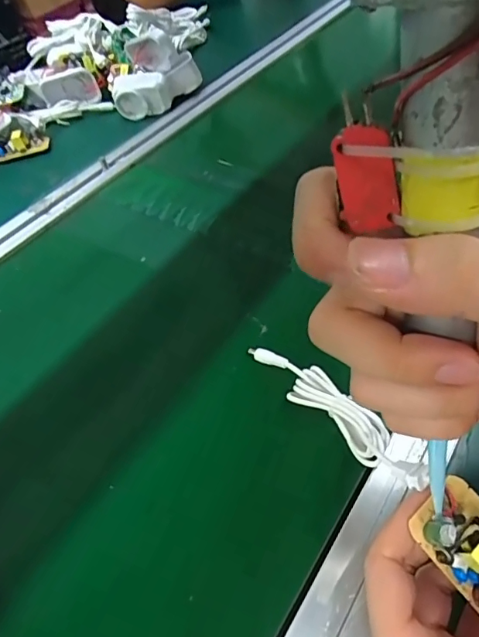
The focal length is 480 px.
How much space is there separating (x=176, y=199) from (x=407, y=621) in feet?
1.457

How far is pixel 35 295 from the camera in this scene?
52.2 centimetres

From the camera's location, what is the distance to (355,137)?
12.4 cm

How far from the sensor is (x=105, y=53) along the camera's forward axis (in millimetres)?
711

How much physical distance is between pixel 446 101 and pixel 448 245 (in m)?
0.034

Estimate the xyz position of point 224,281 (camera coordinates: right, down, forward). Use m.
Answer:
(-0.010, -0.040, 0.503)

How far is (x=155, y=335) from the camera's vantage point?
1.760 feet

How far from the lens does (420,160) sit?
11.5 cm

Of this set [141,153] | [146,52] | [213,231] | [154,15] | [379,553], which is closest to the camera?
[379,553]

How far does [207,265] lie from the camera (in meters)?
0.498

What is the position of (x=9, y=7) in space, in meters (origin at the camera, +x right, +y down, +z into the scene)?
(-1.037, -1.458, 2.405)

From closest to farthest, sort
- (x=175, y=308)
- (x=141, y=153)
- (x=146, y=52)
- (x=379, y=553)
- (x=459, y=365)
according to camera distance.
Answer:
(x=459, y=365) → (x=379, y=553) → (x=175, y=308) → (x=141, y=153) → (x=146, y=52)

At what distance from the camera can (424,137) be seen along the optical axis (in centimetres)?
11.2

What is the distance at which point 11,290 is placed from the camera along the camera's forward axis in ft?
1.683

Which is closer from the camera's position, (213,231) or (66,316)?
(213,231)

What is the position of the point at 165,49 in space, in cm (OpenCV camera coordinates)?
(-9.1, -35.7, 64.9)

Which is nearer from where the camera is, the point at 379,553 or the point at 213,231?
the point at 379,553

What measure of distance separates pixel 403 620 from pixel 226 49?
86.8 cm

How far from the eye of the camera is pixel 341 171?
131 millimetres

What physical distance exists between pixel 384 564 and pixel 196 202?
1.346 feet

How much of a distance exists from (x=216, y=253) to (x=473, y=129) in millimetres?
389

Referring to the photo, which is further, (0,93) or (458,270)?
(0,93)
